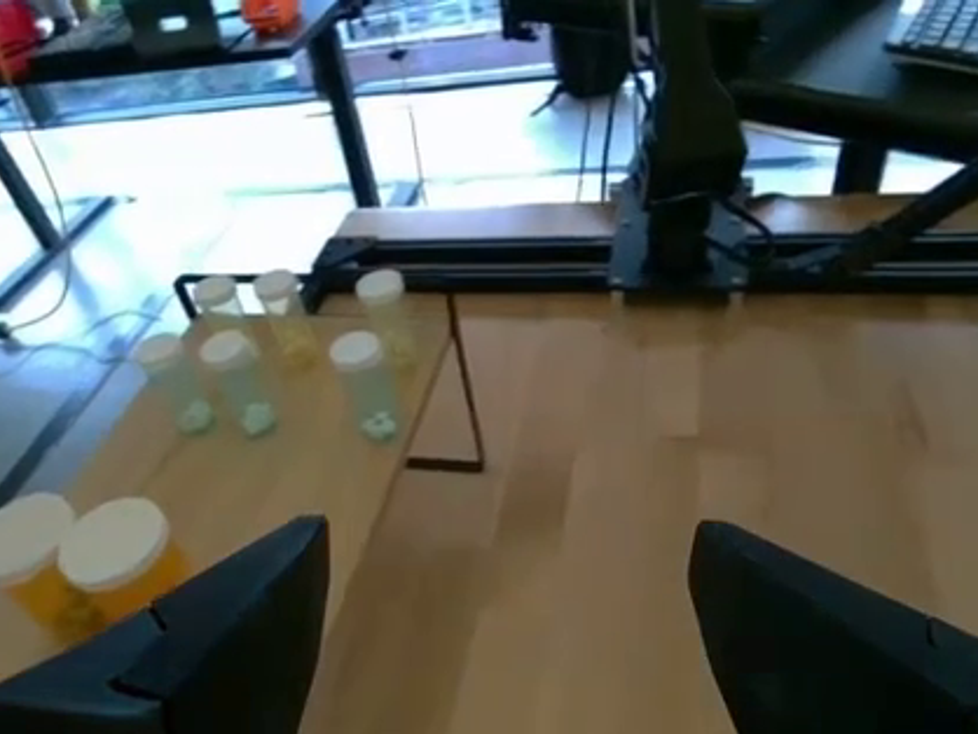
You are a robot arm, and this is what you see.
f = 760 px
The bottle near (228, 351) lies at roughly 41 cm from the camera.
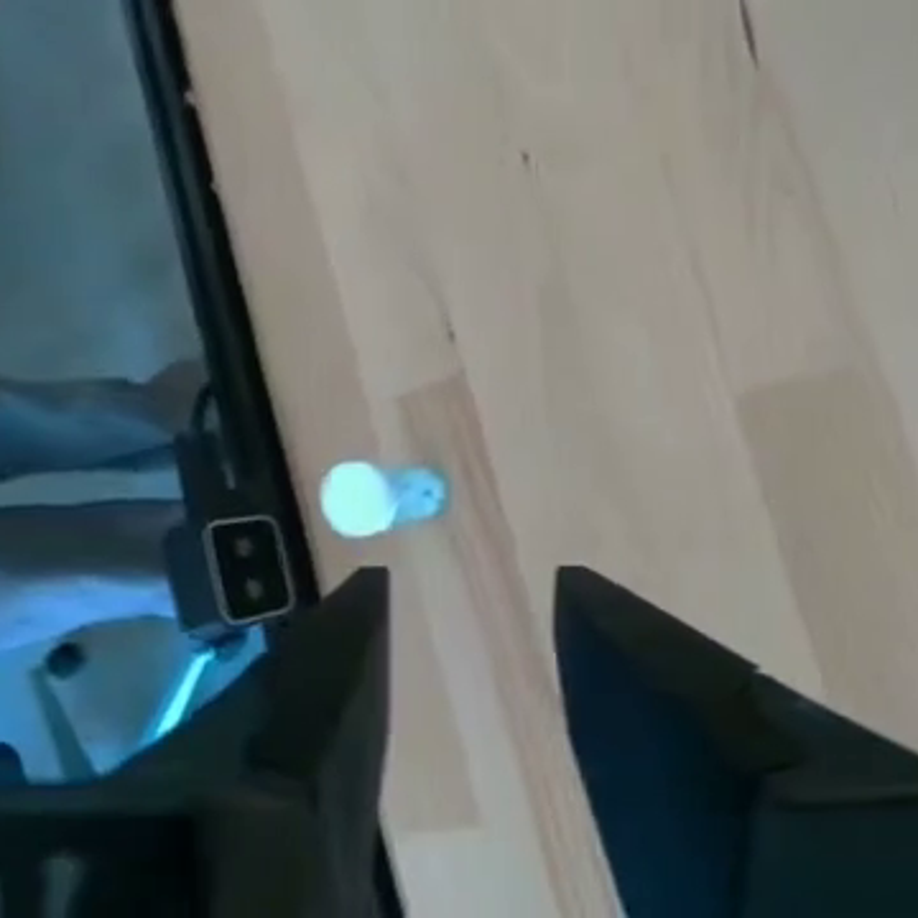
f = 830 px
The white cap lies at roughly 29 cm from the camera.
